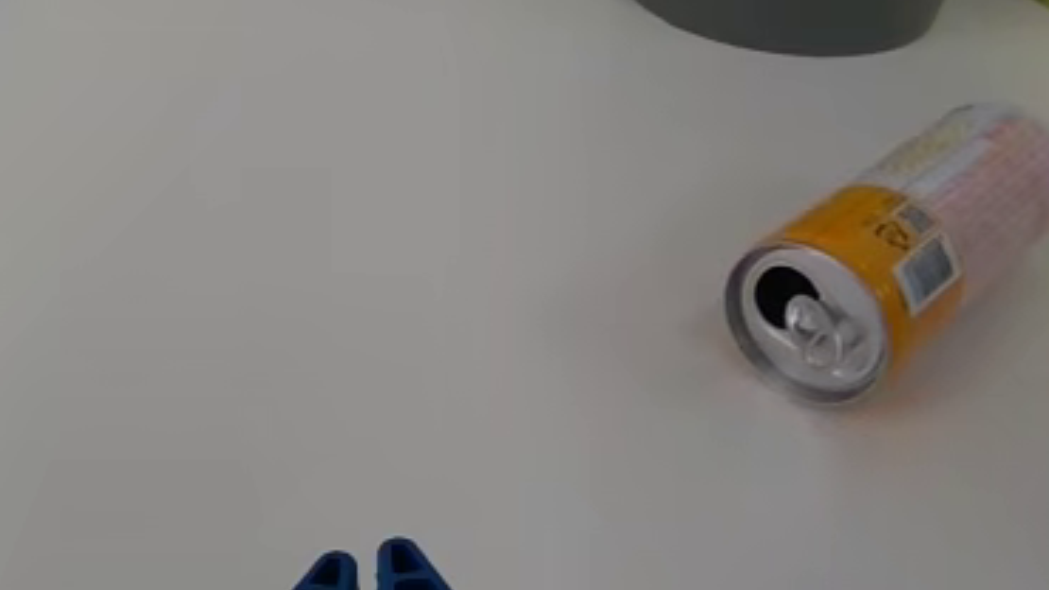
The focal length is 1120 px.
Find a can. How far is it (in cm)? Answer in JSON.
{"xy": [877, 259], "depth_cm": 30.8}
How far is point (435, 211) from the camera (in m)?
0.414
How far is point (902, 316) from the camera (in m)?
0.306
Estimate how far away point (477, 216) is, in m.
0.410
